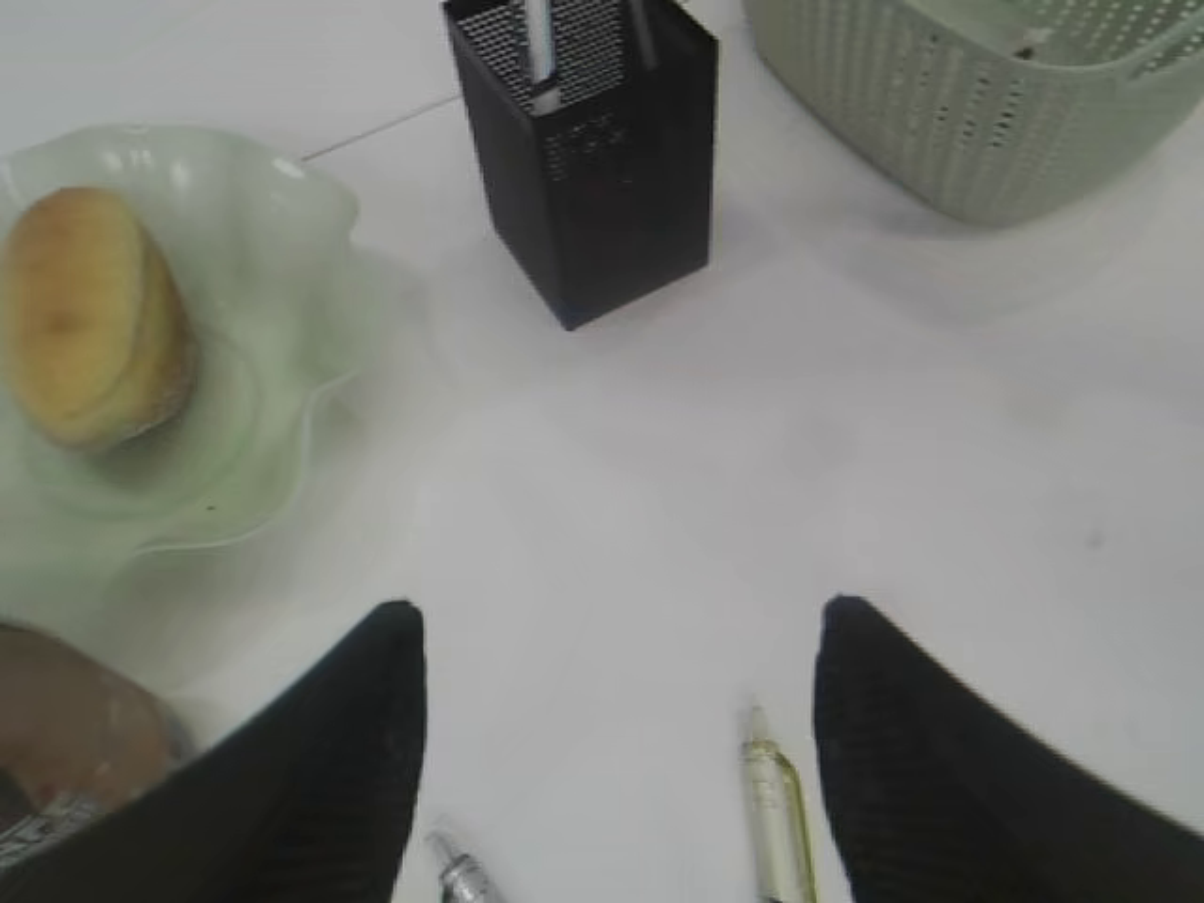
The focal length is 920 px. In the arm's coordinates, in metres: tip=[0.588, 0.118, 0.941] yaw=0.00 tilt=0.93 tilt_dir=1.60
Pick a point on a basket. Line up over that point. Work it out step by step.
Basket: pixel (1001, 108)
Spot straight below the gripper: (634, 858)
Gap right in the image ≈ 0.134 m
Gap up in the image ≈ 0.238 m
Image right, in the arm's axes = (cos(yaw), sin(yaw)) = (cos(0.00), sin(0.00)) = (1.000, 0.000)
Image up, in the arm's axes = (-sin(yaw), cos(yaw)) = (0.000, 1.000)
Move = gap right × image right + gap up × image up = 0.134 × (1.000, 0.000) + 0.238 × (0.000, 1.000) = (0.134, 0.238) m
Goal = tip + move = (0.588, 0.118) + (0.134, 0.238) = (0.722, 0.356) m
Distance to move = √(0.134² + 0.238²) = 0.273 m
Lined up to begin with (within 0.02 m)? 0.273 ≥ 0.02, so no
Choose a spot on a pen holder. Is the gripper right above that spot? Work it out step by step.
Pen holder: pixel (599, 179)
Spot straight below the gripper: (634, 858)
Gap right in the image ≈ -0.011 m
Gap up in the image ≈ 0.207 m
Image right, in the arm's axes = (cos(yaw), sin(yaw)) = (cos(0.00), sin(0.00)) = (1.000, 0.000)
Image up, in the arm's axes = (-sin(yaw), cos(yaw)) = (0.000, 1.000)
Move = gap right × image right + gap up × image up = -0.011 × (1.000, 0.000) + 0.207 × (0.000, 1.000) = (-0.011, 0.207) m
Goal = tip + move = (0.588, 0.118) + (-0.011, 0.207) = (0.577, 0.325) m
Distance to move = √((-0.011)² + 0.207²) = 0.207 m
Lined up (within 0.02 m)? 0.207 ≥ 0.02, so no
